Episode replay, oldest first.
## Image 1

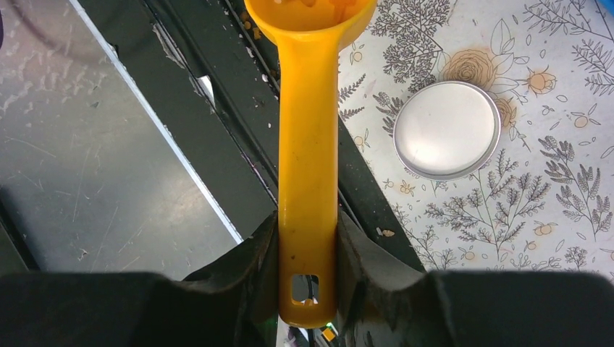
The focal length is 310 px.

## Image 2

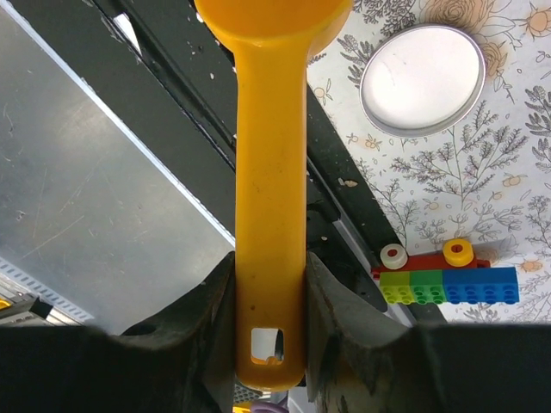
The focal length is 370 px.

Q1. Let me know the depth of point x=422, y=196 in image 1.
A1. Its depth is about 29.7 cm.

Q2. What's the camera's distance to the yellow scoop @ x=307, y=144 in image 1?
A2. About 11.3 cm from the camera.

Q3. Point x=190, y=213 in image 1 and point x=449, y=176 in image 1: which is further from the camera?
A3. That's point x=190, y=213 in image 1.

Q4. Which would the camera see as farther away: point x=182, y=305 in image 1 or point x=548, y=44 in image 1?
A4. Looks like point x=548, y=44 in image 1.

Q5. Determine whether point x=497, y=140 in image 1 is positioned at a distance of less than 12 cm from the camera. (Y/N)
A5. N.

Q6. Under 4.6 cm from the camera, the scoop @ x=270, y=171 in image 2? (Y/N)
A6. N.

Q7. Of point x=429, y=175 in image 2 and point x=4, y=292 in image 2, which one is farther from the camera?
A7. I think point x=4, y=292 in image 2.

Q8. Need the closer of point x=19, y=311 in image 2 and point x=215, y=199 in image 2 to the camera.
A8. Point x=215, y=199 in image 2.

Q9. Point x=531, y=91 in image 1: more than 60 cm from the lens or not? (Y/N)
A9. N.

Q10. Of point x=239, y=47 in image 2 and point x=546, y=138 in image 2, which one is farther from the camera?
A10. Point x=546, y=138 in image 2, I'd say.

